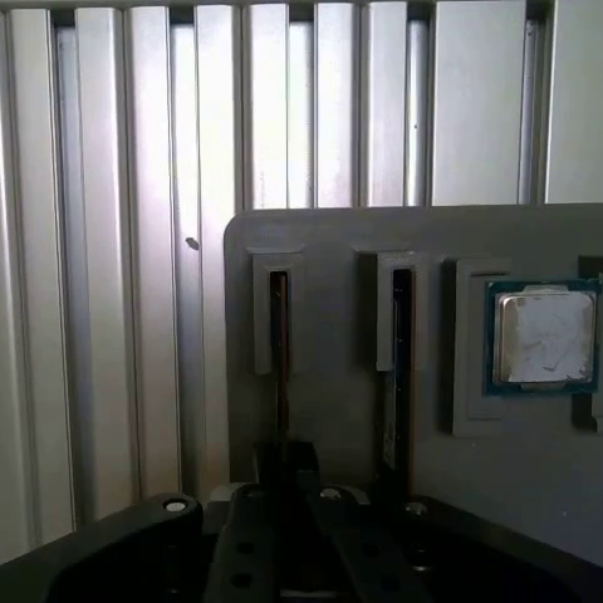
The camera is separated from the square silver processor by 0.155 meters.
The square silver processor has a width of 0.032 meters.
